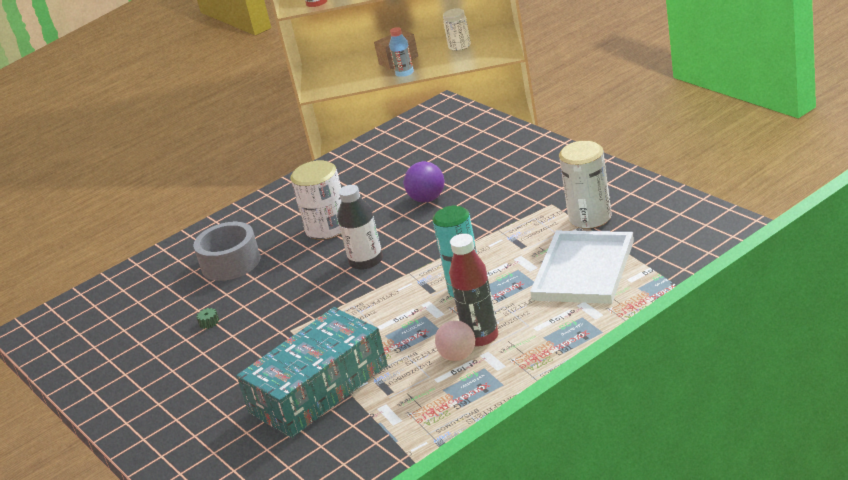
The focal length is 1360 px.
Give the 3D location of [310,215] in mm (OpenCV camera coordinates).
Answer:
(-181, -39, 2170)

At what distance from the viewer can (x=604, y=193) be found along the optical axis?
205.4 cm

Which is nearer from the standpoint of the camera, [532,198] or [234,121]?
[532,198]

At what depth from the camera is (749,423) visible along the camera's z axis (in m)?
1.749

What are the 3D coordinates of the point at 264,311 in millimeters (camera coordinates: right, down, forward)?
(-240, 108, 2055)

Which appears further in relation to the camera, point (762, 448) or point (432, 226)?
point (432, 226)

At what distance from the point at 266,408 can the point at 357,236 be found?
36.9 cm

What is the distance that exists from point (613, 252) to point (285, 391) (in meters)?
0.548

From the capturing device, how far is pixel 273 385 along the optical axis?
5.852 ft

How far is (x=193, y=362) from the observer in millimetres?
1978

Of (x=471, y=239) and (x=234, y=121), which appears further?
(x=234, y=121)

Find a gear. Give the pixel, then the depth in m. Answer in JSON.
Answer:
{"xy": [207, 318], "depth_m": 2.037}

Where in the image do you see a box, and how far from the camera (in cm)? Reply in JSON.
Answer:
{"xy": [312, 371], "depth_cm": 179.3}

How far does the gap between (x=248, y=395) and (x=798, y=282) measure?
2.395ft

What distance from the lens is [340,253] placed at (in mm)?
2153

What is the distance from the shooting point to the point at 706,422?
168.8 centimetres

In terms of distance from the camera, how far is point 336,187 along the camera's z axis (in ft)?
7.098

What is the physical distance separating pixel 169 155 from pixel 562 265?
2404 millimetres

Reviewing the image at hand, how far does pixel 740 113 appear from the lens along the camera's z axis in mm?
3745
